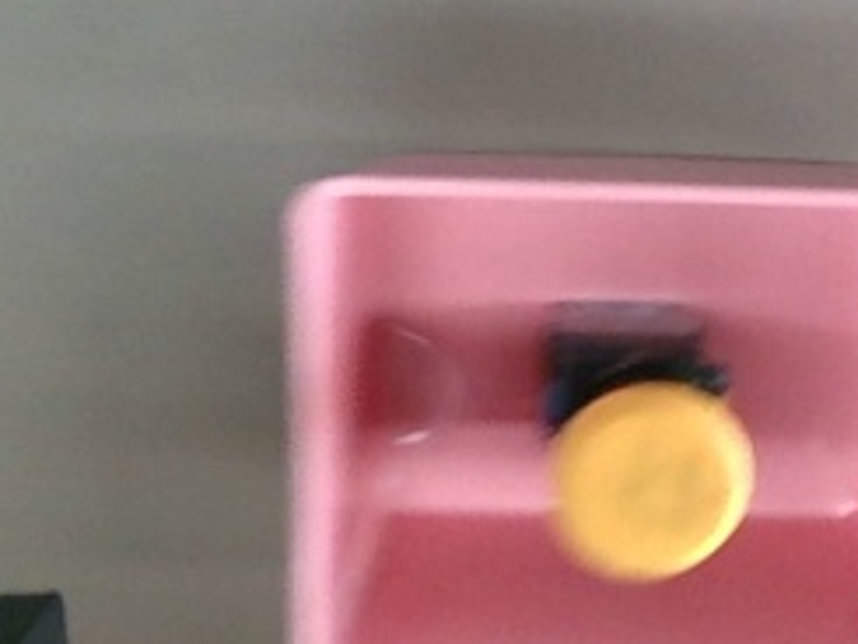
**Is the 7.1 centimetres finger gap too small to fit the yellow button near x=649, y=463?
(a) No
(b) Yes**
(a)

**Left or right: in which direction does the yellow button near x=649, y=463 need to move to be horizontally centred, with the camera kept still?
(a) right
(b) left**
(b)

